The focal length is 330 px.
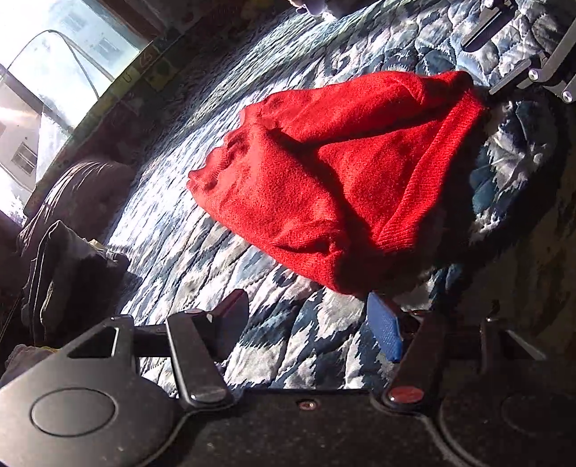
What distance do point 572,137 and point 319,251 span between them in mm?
163

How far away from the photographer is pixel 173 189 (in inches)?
22.89

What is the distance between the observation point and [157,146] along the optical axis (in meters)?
1.41

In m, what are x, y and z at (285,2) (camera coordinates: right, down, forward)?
(-0.029, -1.192, 1.427)

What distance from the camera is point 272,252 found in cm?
21.2

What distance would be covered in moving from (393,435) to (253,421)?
25 mm

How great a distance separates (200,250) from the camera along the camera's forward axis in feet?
1.08

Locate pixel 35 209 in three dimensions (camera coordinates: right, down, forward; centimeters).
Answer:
(-140.0, -11.5, 145.1)

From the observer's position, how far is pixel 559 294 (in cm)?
10.5

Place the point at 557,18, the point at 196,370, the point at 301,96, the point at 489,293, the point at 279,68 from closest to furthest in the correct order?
the point at 196,370 < the point at 489,293 < the point at 557,18 < the point at 301,96 < the point at 279,68

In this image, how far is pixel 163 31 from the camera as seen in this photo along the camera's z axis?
1.56 m

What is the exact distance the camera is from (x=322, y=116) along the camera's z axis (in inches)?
10.58

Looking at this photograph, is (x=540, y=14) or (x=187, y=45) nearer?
(x=540, y=14)

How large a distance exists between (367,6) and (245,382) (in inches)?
24.50

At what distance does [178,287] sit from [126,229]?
505 mm

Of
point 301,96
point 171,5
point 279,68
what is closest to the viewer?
point 301,96

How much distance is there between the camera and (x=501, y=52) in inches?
7.70

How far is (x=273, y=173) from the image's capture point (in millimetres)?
260

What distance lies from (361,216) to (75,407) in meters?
0.17

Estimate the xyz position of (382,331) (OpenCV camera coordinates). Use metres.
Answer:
(0.033, 0.035, 0.112)

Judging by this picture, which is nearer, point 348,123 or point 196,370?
point 196,370

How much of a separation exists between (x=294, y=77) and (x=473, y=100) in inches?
14.62

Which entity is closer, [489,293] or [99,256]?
[489,293]
